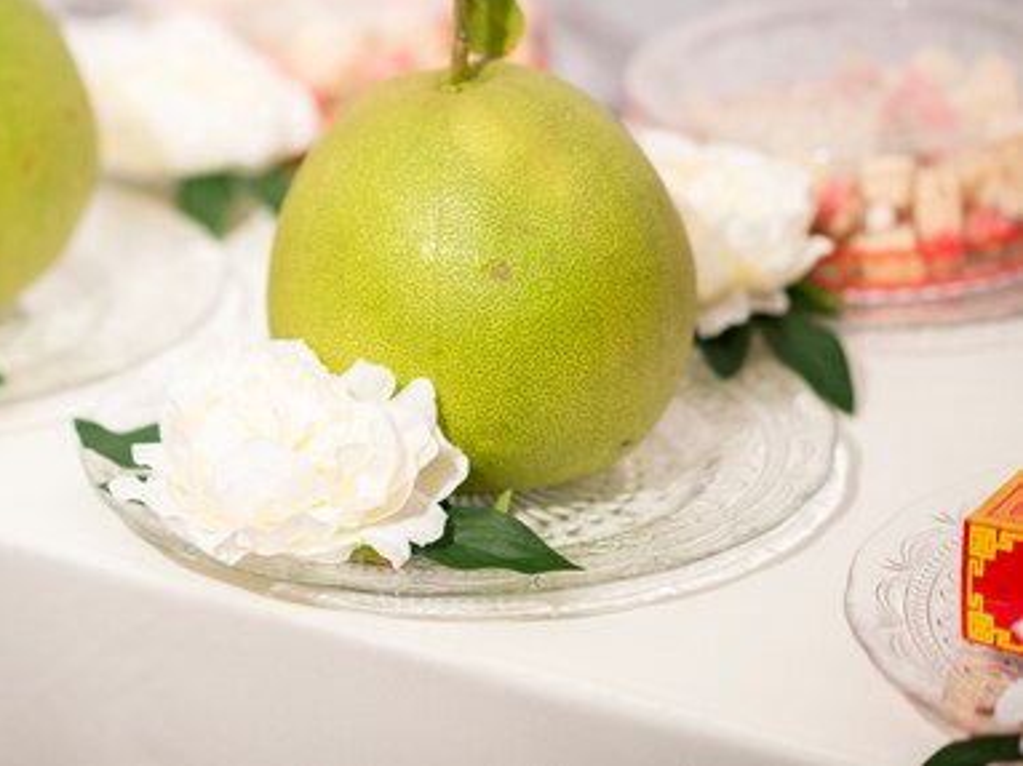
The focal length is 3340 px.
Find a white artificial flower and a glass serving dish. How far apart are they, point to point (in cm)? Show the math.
White artificial flower: at (297, 460), depth ≈ 115.2 cm
Glass serving dish: at (607, 519), depth ≈ 122.3 cm
Gap across the image ≈ 11.9 cm
Depth gap = 122.3 - 115.2 = 7.1 cm
Total distance = √(gap across the image² + depth gap²) = √(11.9² + 7.1²) = 13.9 cm
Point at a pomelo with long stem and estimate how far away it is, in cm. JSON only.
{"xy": [492, 244], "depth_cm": 116.9}
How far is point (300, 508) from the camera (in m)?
1.158
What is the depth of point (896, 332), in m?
1.377
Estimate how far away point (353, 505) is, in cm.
115.9
